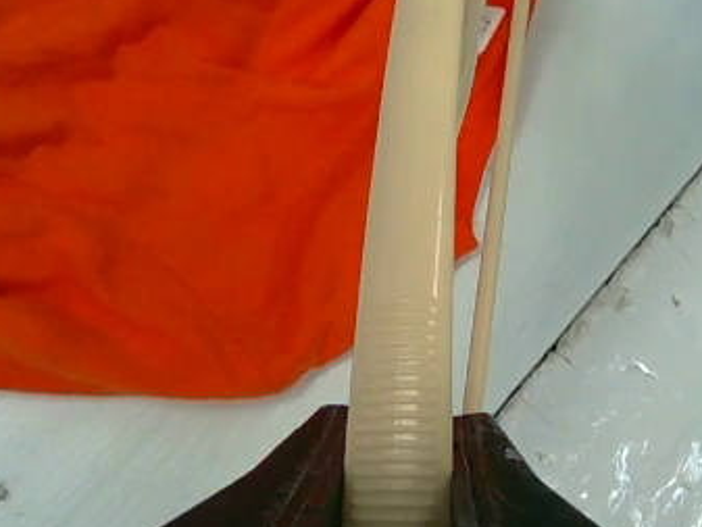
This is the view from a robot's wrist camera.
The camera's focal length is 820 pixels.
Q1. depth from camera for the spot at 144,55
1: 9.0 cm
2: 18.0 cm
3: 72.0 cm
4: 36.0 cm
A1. 4: 36.0 cm

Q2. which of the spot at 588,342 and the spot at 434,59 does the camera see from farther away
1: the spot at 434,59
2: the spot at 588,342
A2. 2: the spot at 588,342

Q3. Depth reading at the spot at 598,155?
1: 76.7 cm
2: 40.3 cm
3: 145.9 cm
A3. 2: 40.3 cm

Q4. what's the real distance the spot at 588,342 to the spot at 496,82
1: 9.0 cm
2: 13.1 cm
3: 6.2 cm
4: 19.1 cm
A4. 2: 13.1 cm

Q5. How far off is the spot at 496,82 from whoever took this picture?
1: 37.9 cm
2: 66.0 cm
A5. 1: 37.9 cm

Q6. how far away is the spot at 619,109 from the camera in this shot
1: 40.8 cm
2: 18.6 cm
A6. 1: 40.8 cm

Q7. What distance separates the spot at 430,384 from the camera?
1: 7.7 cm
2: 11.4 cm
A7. 2: 11.4 cm

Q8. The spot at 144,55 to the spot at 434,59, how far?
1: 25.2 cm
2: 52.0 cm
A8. 1: 25.2 cm

